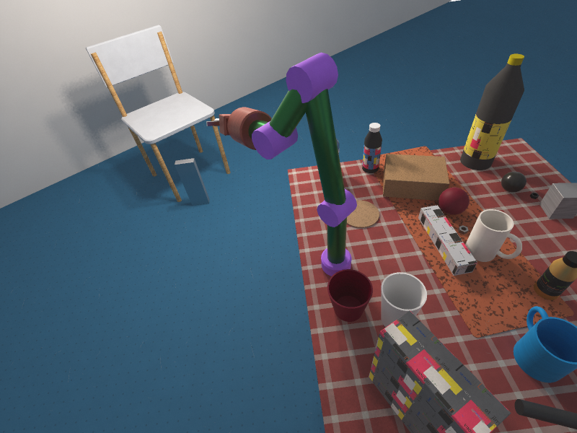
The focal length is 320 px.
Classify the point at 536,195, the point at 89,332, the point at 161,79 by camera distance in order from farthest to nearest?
the point at 161,79, the point at 89,332, the point at 536,195

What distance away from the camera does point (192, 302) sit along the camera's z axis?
152.8 centimetres

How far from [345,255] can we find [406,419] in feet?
1.110

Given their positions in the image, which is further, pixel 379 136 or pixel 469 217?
pixel 379 136

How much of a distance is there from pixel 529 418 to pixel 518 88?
72.4cm

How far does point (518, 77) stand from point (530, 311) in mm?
561

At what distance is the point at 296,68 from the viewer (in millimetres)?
461

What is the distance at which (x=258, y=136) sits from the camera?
531mm

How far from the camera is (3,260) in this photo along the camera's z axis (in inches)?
72.31

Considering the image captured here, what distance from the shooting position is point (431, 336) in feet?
1.461

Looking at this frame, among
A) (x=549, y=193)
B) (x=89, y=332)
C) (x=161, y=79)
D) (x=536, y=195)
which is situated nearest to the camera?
(x=549, y=193)

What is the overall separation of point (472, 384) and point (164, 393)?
1214 mm

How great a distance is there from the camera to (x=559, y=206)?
78.1cm

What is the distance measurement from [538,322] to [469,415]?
0.918 feet

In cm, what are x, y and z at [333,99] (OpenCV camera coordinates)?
(39.2, -101.2, 278.5)

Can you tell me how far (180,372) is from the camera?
130.7 cm

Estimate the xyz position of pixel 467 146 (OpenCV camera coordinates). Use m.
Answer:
(0.532, -0.207, 0.954)

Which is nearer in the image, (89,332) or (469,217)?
(469,217)

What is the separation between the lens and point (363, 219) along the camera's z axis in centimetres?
86.9

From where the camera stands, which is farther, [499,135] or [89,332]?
[89,332]

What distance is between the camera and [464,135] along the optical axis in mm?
2239

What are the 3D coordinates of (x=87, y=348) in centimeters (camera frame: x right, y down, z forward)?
(-88.9, 58.2, 141.8)

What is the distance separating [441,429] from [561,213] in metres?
0.670
